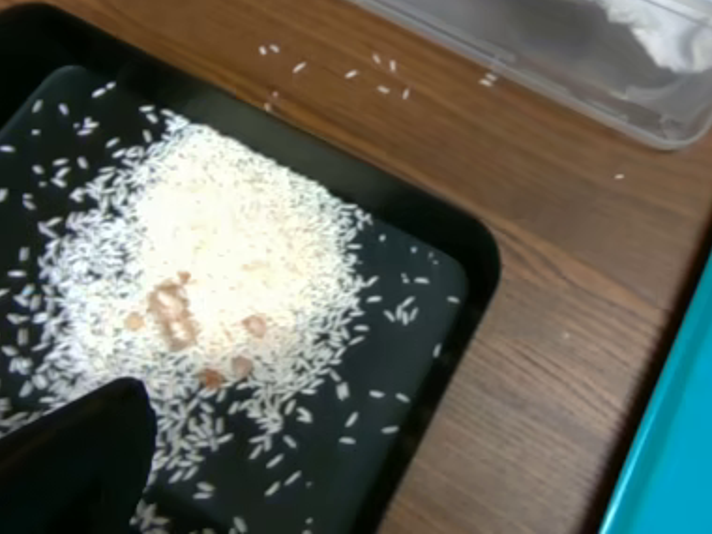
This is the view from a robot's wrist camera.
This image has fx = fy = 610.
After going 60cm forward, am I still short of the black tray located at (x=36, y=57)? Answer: no
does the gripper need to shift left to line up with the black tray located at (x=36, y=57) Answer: yes
